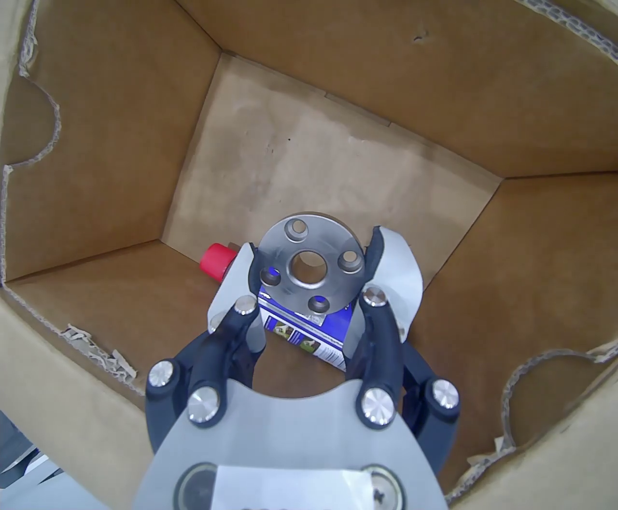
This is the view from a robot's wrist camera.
Find the real distance, not the image one, between the spot at pixel [212, 68] and the spot at pixel [384, 26]. Reply in plain English. roughly 18.8 cm
What distance is the spot at pixel [343, 22] from the camera at? Reply in plain English. Roughly 10.6 cm from the viewpoint.
depth check: the spot at pixel [240, 270] beyond the spot at pixel [172, 110]? Reply YES or NO. NO
